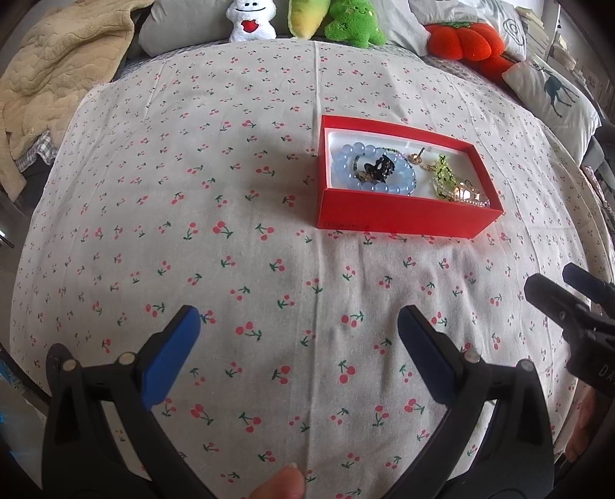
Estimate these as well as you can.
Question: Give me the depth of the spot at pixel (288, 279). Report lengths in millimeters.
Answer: 180 millimeters

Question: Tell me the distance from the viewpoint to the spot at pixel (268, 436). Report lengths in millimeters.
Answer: 120 millimeters

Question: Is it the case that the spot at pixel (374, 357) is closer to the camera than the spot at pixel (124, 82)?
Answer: yes

